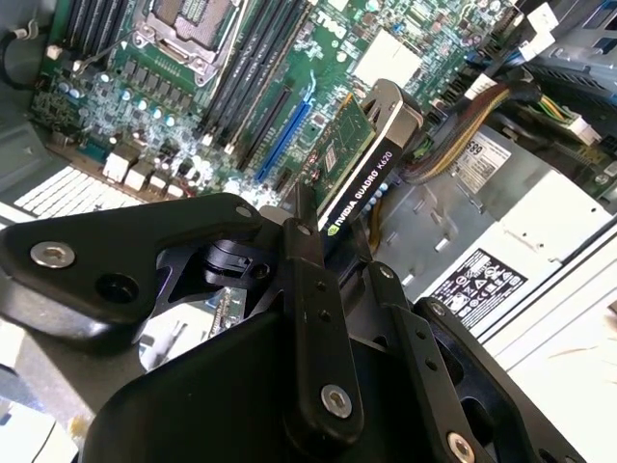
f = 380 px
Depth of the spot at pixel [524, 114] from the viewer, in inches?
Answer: Maybe 12.1 inches.
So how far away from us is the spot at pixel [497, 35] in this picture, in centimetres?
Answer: 31.9 centimetres.
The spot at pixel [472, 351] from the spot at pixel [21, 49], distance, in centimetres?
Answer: I get 37.1 centimetres.
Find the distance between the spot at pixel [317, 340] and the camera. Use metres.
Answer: Roughly 0.076 metres from the viewpoint.
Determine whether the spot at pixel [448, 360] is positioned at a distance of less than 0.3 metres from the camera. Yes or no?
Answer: yes
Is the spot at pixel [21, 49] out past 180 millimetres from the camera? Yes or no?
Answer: yes
